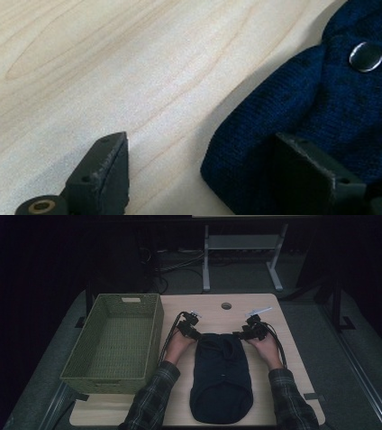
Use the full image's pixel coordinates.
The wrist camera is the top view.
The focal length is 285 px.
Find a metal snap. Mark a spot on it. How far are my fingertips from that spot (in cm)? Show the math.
Where the fingertips would meet: at (199, 155), depth ≈ 11.4 cm
Metal snap: at (365, 57), depth ≈ 9.8 cm
Forward = object depth - fingertip depth = 9.8 - 11.4 = -1.6 cm
Right of the fingertips ≈ 5.7 cm
Down from the fingertips ≈ -3.5 cm
Total distance = √(forward² + right² + down²) = √((-1.6)² + 5.7² + (-3.5)²) = 6.9 cm
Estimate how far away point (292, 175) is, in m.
0.082
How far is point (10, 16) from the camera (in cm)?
12.5
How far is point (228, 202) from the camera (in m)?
0.106
